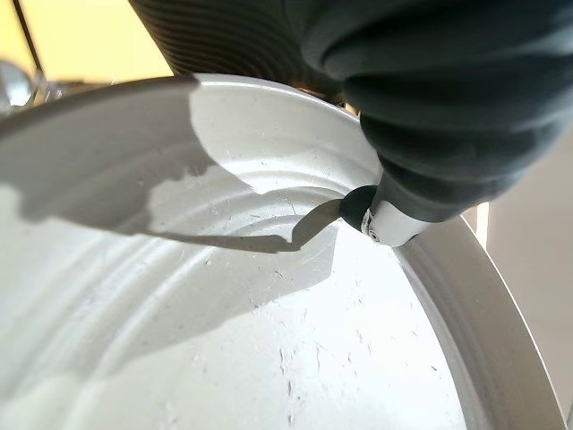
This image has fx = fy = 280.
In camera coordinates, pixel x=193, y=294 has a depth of 0.071m.
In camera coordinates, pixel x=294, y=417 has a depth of 0.075m.
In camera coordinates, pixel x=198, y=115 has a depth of 0.074m.
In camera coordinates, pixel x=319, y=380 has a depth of 0.079m.
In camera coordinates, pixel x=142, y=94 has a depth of 0.065m.
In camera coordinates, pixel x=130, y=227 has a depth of 0.070m.
